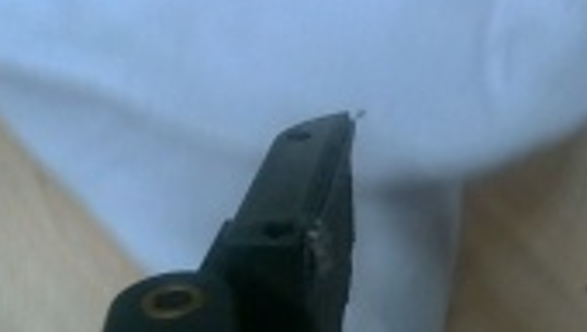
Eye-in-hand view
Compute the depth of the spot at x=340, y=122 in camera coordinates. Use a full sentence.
The spot at x=340, y=122 has a depth from the camera of 4.1 in.
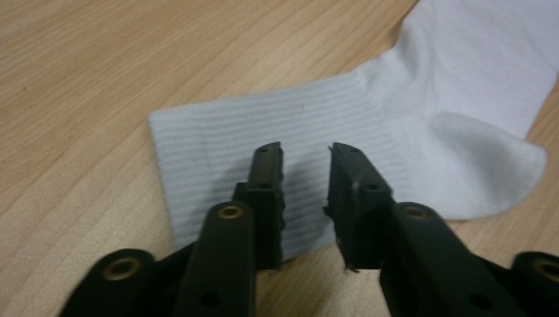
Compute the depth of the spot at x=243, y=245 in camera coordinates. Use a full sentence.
The spot at x=243, y=245 has a depth from the camera of 2.4 in.
